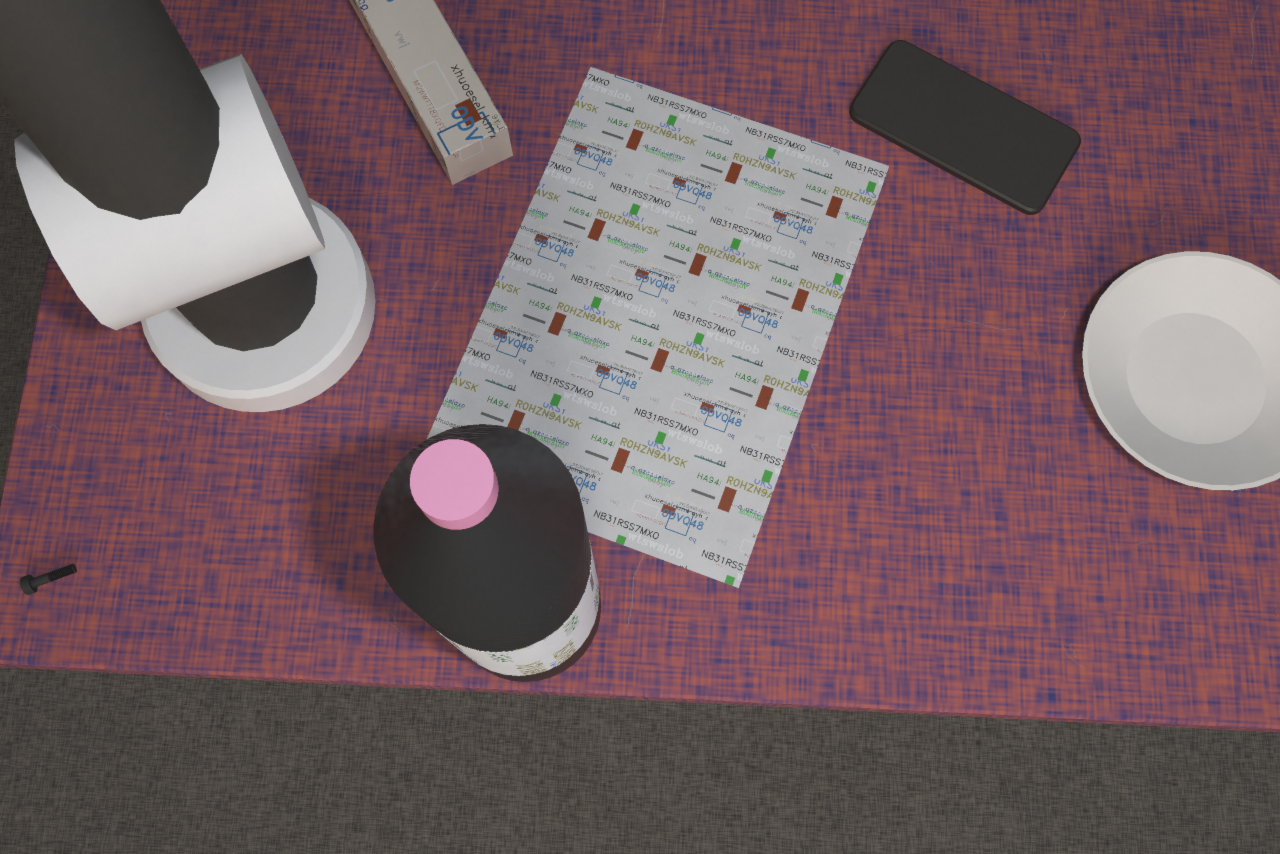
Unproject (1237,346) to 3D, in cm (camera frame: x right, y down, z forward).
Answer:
(37.3, -5.0, 79.7)

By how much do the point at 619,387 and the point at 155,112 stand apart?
1.082 feet

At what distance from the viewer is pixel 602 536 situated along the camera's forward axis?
767mm

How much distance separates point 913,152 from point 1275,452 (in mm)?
289

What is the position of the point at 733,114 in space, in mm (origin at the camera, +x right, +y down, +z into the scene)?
(62, -207, 847)

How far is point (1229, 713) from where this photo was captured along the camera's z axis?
73.7cm

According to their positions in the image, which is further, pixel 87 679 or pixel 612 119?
pixel 87 679

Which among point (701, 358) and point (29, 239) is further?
point (29, 239)

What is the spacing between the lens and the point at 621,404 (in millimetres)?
790

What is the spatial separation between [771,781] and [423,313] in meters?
0.849

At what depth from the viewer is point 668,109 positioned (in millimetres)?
848

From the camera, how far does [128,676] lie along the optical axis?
1.485m

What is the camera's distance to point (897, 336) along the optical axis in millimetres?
803

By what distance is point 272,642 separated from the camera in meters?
0.750

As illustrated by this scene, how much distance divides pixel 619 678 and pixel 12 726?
1.034 metres

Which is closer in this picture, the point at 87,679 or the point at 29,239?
the point at 87,679

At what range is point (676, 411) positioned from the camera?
0.789 m
